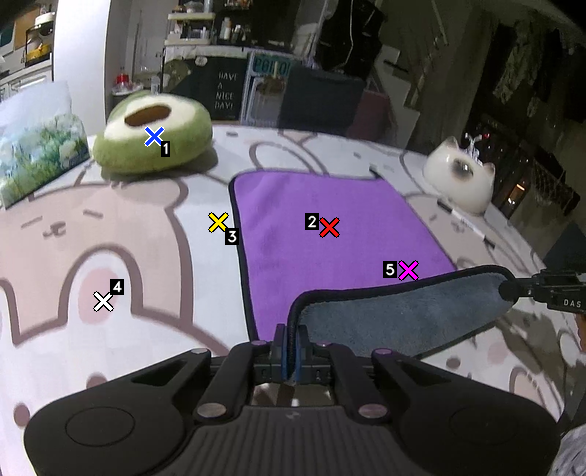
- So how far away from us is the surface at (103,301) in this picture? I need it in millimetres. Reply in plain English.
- About 196mm.
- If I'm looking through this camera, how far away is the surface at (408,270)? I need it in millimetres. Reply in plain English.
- It's 307mm away.
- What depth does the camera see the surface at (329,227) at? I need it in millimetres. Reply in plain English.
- Around 322mm.
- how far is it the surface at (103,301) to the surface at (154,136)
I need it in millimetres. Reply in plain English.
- I'd say 208mm.
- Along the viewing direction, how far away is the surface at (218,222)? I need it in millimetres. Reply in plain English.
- The surface at (218,222) sits about 294mm away.
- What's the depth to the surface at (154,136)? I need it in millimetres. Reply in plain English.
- The depth is 277mm.
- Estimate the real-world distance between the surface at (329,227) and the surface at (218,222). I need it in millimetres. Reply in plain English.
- roughly 130mm
